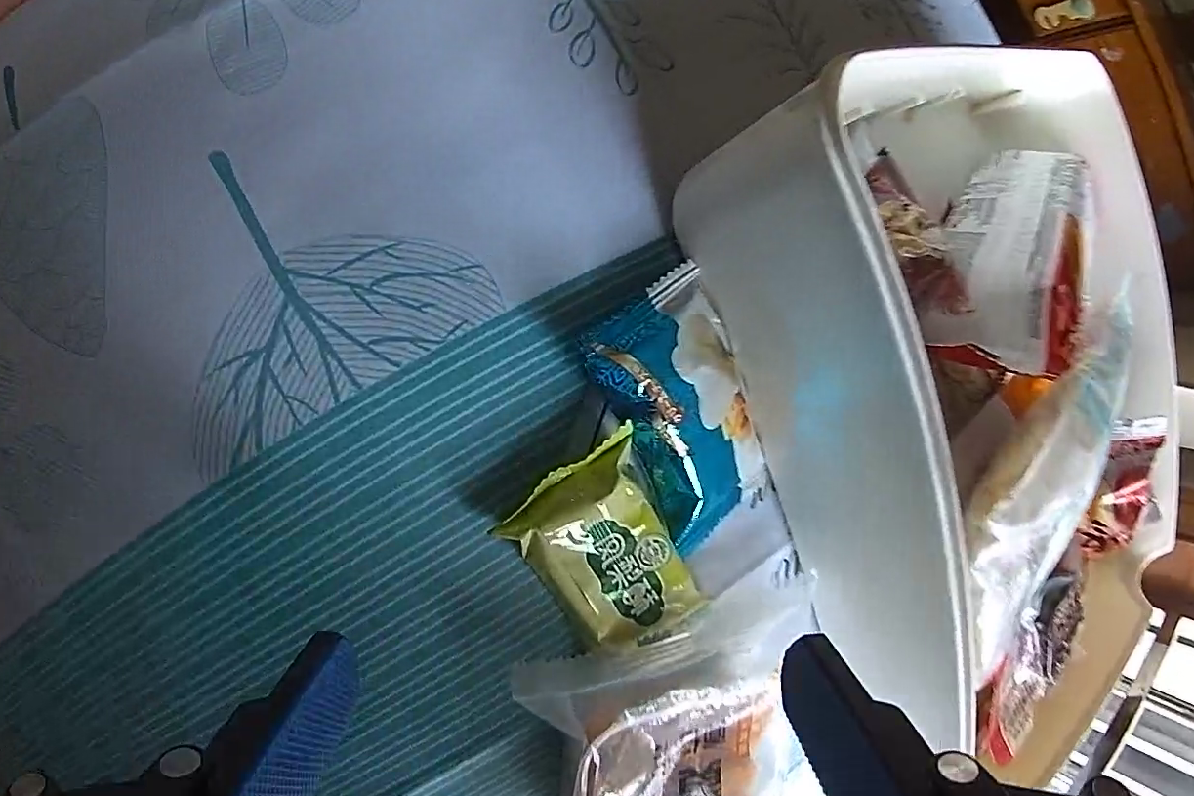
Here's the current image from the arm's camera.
**If the robot picked up the pale blue leaf-print cloth located at x=179, y=340, which horizontal direction would it need to carry it to reach the green snack packet located at x=592, y=534? Return JSON.**
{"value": "right"}

**The pale blue leaf-print cloth located at x=179, y=340 remains still. In the picture, must the green snack packet located at x=592, y=534 travel down or up to get to it? Return JSON.**
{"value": "up"}

**The pale blue leaf-print cloth located at x=179, y=340 doesn't move. Which way, right or left, does the blue packet located at x=662, y=362 need to travel in the image to reach it? Return JSON.**
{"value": "left"}

**with the blue packet located at x=662, y=362 as reference, is the green snack packet located at x=592, y=534 up or down in the image
Return JSON.**
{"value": "down"}

